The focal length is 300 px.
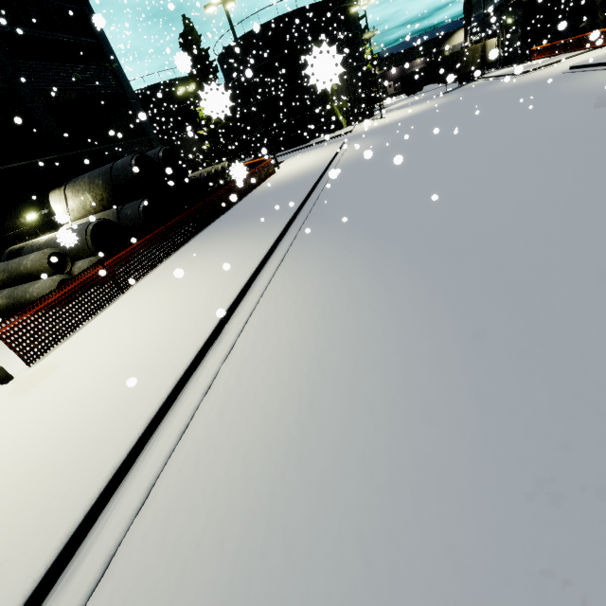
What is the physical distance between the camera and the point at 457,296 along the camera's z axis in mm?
4430

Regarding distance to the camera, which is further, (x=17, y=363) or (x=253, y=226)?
(x=253, y=226)

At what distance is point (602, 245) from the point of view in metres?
4.38

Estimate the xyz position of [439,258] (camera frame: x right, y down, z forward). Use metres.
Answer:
(2.48, -0.81, 5.48)

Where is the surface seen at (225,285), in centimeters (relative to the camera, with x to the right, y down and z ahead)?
(-175, -40, 687)

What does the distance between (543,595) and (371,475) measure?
124 cm

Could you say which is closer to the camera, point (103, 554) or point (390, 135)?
point (103, 554)

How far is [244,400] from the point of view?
13.2ft

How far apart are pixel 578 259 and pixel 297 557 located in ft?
16.8

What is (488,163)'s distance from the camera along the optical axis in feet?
30.3

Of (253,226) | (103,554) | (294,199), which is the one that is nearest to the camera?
(103,554)

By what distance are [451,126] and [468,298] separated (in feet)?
54.9

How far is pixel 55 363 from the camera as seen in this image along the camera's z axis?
625cm

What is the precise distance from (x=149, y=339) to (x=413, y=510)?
5.21 m

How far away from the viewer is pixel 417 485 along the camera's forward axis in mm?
2551

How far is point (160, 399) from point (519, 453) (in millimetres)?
4062

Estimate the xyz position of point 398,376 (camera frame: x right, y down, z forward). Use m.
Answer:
(1.12, 0.87, 3.57)

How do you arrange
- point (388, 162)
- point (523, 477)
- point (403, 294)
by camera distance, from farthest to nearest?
point (388, 162) → point (403, 294) → point (523, 477)

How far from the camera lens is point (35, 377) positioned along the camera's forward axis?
5988mm

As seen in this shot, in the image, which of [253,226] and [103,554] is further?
[253,226]

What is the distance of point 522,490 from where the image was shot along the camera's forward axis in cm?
231

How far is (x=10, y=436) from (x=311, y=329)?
482 centimetres

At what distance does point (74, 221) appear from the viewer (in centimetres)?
1573
